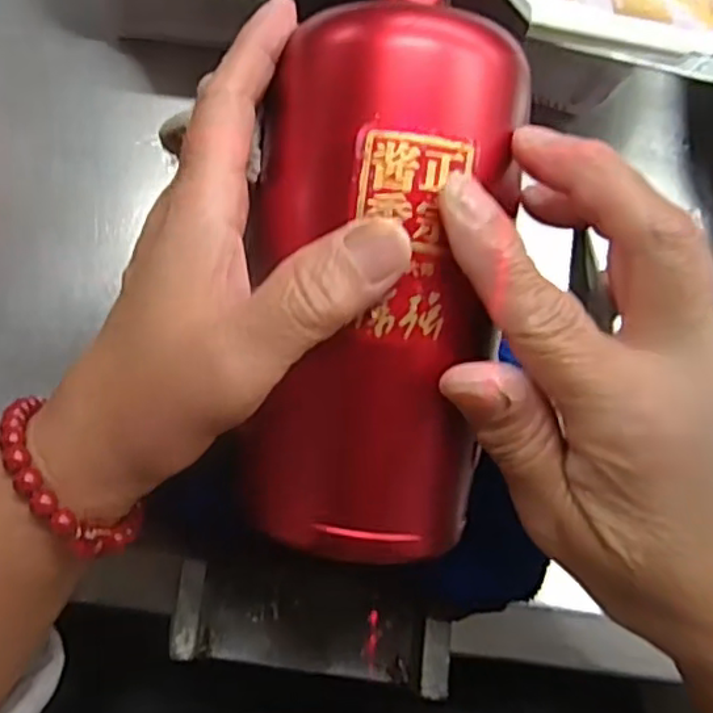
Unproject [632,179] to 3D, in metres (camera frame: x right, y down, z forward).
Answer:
(0.072, -0.049, 0.203)

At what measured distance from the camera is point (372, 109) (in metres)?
0.222

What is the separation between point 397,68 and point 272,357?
100 mm

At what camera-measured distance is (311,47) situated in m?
0.219

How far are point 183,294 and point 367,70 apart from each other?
9.0cm

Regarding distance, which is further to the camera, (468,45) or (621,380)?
(468,45)

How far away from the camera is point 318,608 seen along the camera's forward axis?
31.0 cm

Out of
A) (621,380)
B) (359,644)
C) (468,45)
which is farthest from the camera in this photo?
(359,644)

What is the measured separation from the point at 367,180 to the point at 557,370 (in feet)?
0.233

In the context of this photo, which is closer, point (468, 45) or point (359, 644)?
point (468, 45)

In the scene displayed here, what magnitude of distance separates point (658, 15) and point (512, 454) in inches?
8.85

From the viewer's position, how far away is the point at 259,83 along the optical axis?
219 mm

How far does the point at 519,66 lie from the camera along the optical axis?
0.228 meters

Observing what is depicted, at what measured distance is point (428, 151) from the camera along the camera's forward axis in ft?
0.673

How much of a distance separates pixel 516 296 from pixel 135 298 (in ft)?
0.335

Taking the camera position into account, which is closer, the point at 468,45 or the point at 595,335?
the point at 595,335

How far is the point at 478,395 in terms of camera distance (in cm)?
20.1

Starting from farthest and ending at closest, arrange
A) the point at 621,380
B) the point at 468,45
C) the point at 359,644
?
the point at 359,644
the point at 468,45
the point at 621,380

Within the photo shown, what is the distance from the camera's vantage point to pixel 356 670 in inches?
12.13

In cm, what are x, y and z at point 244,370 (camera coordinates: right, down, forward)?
(-3.0, 0.2, 18.9)

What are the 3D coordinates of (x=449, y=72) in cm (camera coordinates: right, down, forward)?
(2.8, -8.9, 22.3)

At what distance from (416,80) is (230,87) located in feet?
0.188

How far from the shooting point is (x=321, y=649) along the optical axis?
30.7 centimetres
